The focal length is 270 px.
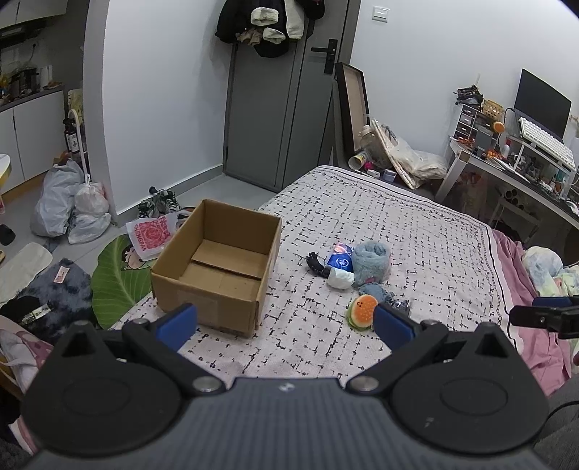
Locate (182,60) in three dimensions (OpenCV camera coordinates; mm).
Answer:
(-569, -993, 1154)

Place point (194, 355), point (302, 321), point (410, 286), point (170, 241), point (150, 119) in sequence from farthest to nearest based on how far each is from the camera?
point (150, 119), point (410, 286), point (302, 321), point (170, 241), point (194, 355)

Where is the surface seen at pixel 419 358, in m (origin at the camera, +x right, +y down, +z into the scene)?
(0.040, 0.035, 0.068)

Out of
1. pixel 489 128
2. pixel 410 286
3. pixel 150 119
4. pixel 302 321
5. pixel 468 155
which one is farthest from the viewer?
pixel 150 119

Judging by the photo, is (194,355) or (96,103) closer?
(194,355)

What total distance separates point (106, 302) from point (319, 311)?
2.883 feet

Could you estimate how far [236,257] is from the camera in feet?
1.683

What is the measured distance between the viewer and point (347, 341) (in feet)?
1.339

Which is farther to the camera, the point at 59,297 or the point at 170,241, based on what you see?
the point at 59,297

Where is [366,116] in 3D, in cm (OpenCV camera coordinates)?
(43.2, -67.0, 129.7)

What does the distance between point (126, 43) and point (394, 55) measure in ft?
4.306

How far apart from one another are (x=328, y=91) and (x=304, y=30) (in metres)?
0.409

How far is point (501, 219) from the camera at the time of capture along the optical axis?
1037 mm

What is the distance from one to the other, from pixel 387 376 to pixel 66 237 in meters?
1.583

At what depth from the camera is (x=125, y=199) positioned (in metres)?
1.257

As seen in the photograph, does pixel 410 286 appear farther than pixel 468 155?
No

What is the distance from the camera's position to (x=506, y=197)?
967 millimetres

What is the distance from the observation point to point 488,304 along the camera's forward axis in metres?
0.479

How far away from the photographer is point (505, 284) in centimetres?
56.0

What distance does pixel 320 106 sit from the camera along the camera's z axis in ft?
4.595

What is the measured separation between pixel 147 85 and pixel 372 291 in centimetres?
135.5

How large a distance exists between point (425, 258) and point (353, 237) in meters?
0.186

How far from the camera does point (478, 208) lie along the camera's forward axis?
3.484ft
